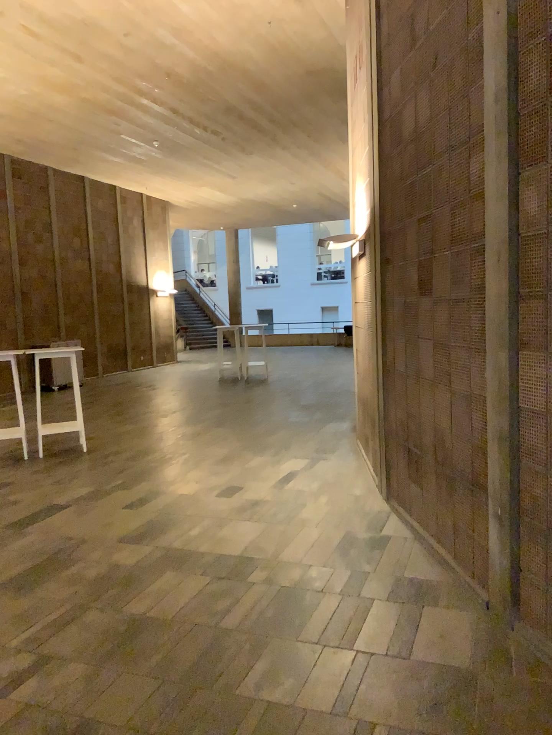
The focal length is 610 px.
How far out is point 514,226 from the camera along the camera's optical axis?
2.65m

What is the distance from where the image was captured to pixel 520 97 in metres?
2.56

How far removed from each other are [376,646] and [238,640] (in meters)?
0.64

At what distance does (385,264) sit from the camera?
451cm

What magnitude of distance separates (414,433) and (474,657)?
5.34 feet

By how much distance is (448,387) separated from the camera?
135 inches

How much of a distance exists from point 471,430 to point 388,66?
261cm

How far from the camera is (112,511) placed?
471 cm

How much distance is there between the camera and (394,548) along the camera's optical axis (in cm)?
386

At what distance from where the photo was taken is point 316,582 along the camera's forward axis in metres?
3.43

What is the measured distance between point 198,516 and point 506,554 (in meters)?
2.35

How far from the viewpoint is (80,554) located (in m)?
3.92

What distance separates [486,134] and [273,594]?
99.6 inches

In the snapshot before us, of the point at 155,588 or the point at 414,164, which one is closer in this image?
the point at 155,588

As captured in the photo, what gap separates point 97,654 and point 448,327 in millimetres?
2403

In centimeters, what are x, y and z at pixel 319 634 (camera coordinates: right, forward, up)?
(20, 289, -127)

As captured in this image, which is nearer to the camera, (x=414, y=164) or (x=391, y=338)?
(x=414, y=164)

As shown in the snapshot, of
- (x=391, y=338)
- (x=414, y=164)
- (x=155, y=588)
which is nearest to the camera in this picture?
(x=155, y=588)

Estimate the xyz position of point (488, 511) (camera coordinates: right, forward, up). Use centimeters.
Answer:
(101, 294, -70)

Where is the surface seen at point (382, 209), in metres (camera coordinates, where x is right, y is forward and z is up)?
(0.77, 4.47, 1.13)

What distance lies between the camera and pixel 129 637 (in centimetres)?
292

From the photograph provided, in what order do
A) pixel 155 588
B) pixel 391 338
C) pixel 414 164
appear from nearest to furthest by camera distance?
pixel 155 588
pixel 414 164
pixel 391 338
